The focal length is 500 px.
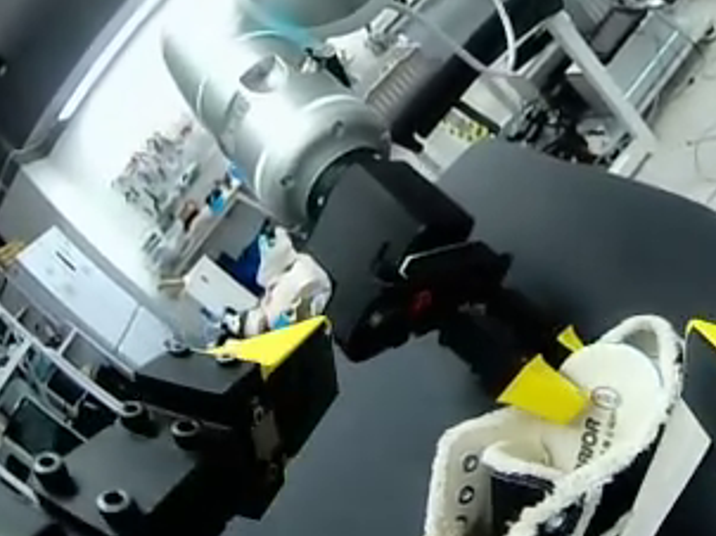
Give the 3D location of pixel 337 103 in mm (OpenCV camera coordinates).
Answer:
(-15, -100, 298)

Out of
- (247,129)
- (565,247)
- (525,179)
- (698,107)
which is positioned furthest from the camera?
(698,107)

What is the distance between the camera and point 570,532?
181mm

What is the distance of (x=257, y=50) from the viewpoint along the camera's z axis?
31.4 cm

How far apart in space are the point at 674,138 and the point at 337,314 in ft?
5.14

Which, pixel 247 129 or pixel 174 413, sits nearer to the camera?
pixel 174 413

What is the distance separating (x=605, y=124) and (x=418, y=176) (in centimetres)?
162.0

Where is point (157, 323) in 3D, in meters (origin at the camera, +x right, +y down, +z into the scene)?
(-1.894, 0.591, 4.437)

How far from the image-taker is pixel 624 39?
1.37 meters

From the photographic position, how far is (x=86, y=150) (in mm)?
4484

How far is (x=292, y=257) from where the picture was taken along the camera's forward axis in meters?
1.67

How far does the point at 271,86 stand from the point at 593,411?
0.27m

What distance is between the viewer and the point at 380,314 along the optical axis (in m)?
0.28

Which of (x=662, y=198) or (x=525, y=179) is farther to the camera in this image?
(x=525, y=179)

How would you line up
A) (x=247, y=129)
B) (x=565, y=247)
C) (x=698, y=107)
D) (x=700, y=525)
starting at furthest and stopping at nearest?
1. (x=698, y=107)
2. (x=565, y=247)
3. (x=247, y=129)
4. (x=700, y=525)

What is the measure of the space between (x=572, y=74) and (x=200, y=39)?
1590 millimetres

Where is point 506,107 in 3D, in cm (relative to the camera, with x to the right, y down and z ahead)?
(69.9, -76.5, 223.4)

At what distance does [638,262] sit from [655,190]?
0.228 feet

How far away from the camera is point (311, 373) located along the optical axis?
12.2 cm

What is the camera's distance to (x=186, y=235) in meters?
4.57

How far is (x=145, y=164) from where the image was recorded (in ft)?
15.29

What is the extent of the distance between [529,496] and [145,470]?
0.646 ft

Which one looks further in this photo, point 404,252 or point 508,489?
point 404,252
